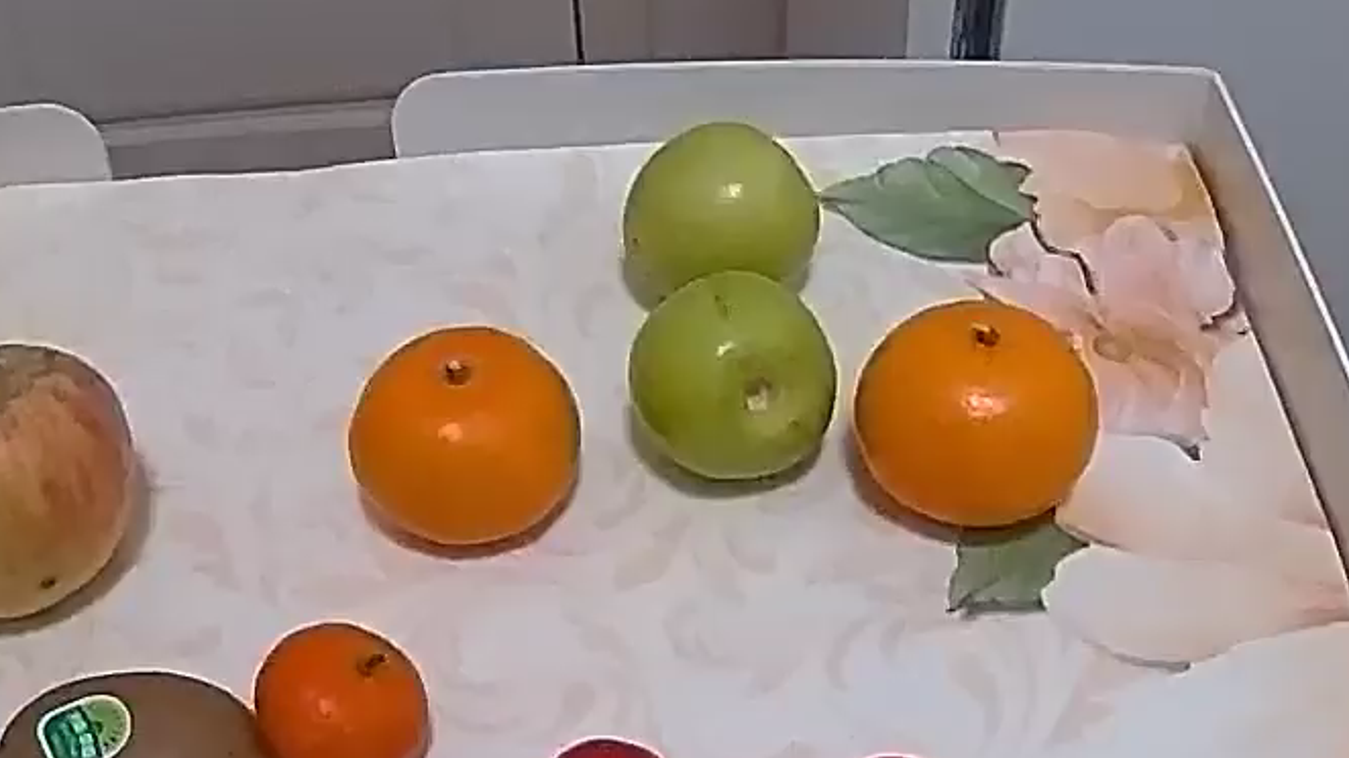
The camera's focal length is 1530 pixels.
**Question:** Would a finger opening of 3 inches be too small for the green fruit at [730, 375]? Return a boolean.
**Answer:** false

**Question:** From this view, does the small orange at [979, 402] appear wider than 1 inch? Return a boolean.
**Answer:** true

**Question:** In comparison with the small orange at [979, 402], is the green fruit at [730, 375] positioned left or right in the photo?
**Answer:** left

